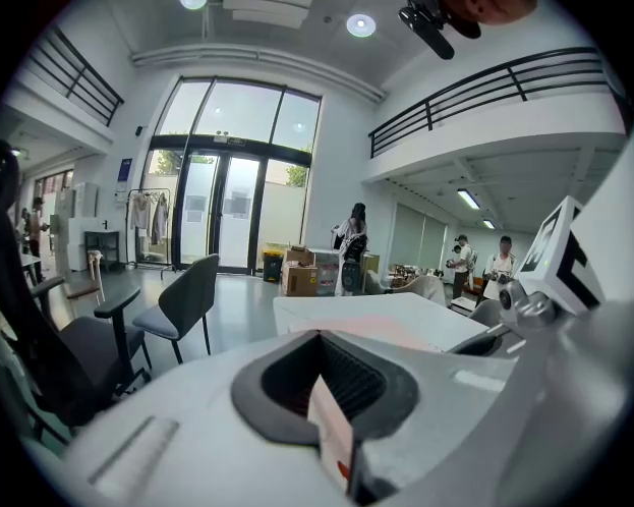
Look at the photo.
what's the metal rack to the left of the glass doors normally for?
It's used for hanging clothes.
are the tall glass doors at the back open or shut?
The glass doors look shut.
Which is nearer to the camera, would you say: the spot at pixel <427, 248> or the hall @ <352, 232>? Reply in plain English.
Closer: the hall @ <352, 232>
Camera-to-spot at pixel <286, 241> range? I need it in metres. Reply in plain English.
That's 3.07 m.
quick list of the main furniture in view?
Office chairs, tables, a clothes rack
